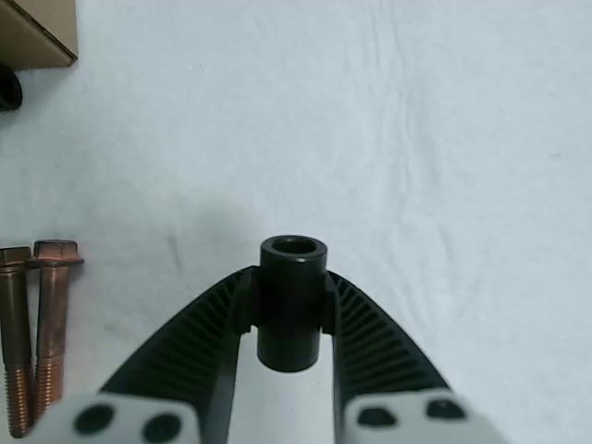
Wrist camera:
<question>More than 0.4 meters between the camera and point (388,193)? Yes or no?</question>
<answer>no</answer>
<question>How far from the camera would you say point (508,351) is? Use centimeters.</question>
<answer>17.0 centimeters</answer>
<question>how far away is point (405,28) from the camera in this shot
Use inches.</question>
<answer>7.1 inches</answer>
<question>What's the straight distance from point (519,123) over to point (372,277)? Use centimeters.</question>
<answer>9.1 centimeters</answer>
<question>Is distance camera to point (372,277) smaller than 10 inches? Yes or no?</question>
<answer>yes</answer>
